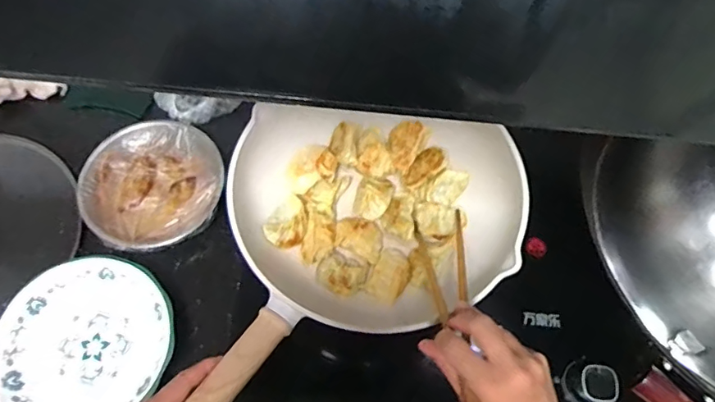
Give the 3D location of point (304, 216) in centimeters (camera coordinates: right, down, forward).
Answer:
(-6.1, 1.8, 57.7)

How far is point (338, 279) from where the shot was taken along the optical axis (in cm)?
54.8

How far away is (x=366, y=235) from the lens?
571 mm

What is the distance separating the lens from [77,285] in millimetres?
611

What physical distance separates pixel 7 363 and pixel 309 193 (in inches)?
15.43

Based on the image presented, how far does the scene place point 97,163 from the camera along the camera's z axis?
0.673 meters

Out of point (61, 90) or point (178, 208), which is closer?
point (178, 208)

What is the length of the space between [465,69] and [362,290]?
553mm

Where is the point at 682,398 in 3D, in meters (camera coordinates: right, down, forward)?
(0.252, 0.153, 0.382)

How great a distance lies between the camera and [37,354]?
58.1cm

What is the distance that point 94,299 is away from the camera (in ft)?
2.001

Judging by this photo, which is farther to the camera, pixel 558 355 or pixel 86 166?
pixel 86 166

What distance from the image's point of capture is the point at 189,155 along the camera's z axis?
69.5cm

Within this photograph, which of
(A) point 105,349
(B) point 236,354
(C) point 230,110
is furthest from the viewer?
(C) point 230,110

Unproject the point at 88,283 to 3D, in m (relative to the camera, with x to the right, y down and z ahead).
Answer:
(-0.329, 0.101, 0.614)

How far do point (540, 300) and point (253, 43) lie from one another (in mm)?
526

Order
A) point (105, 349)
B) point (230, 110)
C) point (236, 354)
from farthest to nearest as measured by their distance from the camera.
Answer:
point (230, 110)
point (105, 349)
point (236, 354)

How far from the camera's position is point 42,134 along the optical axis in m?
0.781

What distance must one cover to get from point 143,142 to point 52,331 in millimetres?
266

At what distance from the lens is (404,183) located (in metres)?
0.616

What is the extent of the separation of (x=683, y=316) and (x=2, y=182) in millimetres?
856

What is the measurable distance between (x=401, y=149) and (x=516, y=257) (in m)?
0.201

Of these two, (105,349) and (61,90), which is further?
(61,90)
